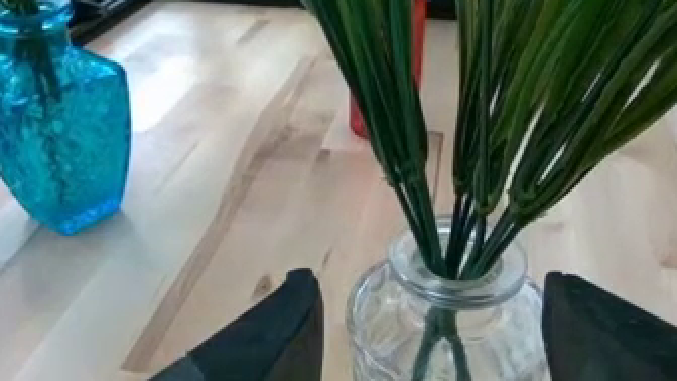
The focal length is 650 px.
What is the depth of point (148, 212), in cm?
40.1
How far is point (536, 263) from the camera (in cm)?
36.9
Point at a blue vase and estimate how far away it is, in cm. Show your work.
Location: (45, 91)
Opposite edges: (1, 5), (106, 214)
Size in the image = sqrt((106 - 1)^2 + (214 - 5)^2) = 234 px
Physical size: about 12.6 cm
Depth = focal length * physical size / size in the image = 650 * 12.6 / 234 = 35.0 cm
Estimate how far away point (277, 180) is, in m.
0.438
